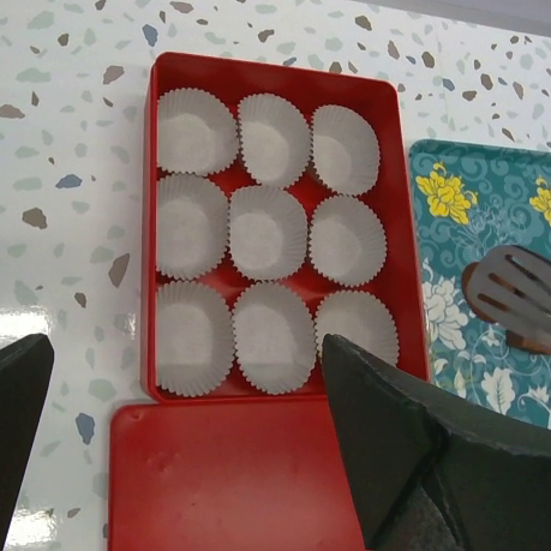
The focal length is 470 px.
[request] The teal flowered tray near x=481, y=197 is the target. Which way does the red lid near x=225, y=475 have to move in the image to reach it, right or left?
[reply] right
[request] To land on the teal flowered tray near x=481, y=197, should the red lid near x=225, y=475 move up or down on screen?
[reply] up
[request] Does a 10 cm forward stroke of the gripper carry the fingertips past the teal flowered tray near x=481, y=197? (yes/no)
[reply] No.
